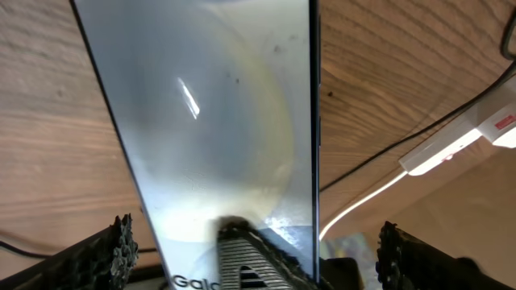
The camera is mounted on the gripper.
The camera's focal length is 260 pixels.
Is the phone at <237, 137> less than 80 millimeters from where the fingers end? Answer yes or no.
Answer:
yes
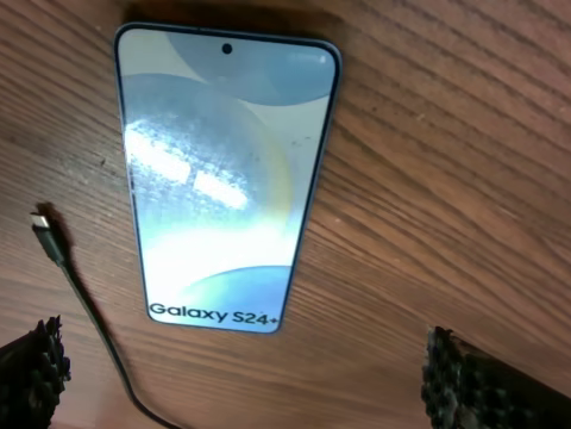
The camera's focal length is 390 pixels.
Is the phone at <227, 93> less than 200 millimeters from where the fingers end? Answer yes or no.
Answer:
yes
